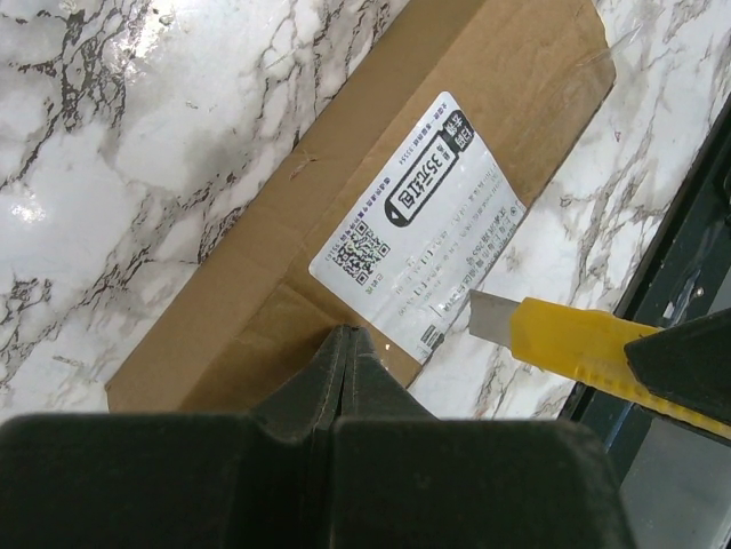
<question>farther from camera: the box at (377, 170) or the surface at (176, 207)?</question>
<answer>The surface at (176, 207)</answer>
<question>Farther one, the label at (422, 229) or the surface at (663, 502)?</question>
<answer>The surface at (663, 502)</answer>
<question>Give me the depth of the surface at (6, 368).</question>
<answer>Around 0.160 metres</answer>
